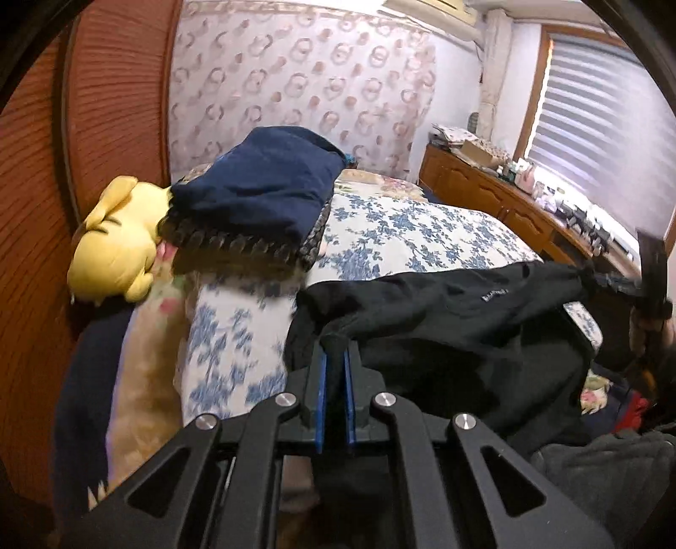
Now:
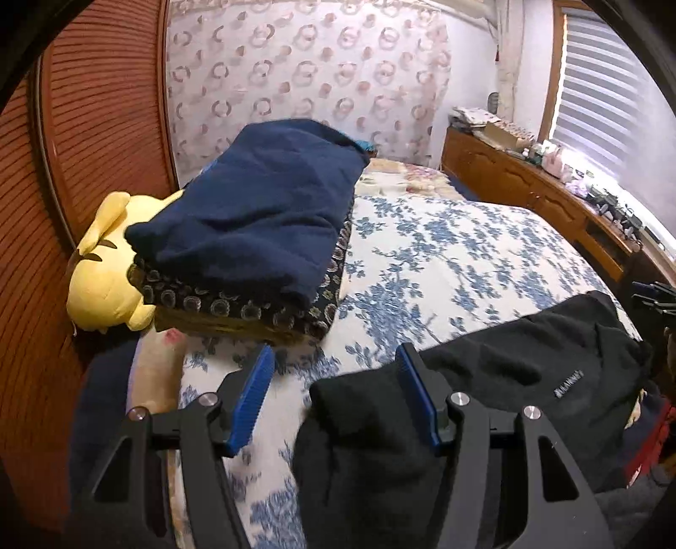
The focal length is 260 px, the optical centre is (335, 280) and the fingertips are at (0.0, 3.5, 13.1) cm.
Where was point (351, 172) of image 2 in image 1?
[334, 170]
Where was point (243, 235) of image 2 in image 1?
[258, 198]
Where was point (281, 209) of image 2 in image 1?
[283, 186]
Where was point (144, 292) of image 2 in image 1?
[174, 238]
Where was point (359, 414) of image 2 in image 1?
[338, 299]
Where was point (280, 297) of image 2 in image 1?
[283, 234]
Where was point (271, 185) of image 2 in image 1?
[276, 172]
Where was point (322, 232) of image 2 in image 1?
[311, 203]
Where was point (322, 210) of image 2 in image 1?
[312, 190]
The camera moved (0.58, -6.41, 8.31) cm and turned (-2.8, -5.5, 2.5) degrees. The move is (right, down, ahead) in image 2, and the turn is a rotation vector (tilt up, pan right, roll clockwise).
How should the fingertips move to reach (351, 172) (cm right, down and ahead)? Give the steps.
Match in image 1: (334, 170)
Lens distortion: too large to triangulate
Depth by eye ≈ 28.5 cm
Right of the camera ≈ 1.9 cm
Down from the camera ≈ -12.6 cm
From the fingertips = (right, down, depth) − fingertips = (1.9, -12.6, 28.5) − (0.0, 3.5, 13.1) = (1.9, -16.1, 15.4) cm
Between the fingers? no
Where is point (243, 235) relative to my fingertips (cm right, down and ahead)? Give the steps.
Match in image 1: (258, 198)
Lens distortion: too large to triangulate
Depth by eye ≈ 17.2 cm
Right of the camera ≈ -6.4 cm
Down from the camera ≈ -3.1 cm
From the fingertips = (right, down, depth) − fingertips = (-6.4, -3.1, 17.2) − (0.0, 3.5, 13.1) = (-6.4, -6.6, 4.1) cm
Between the fingers? no
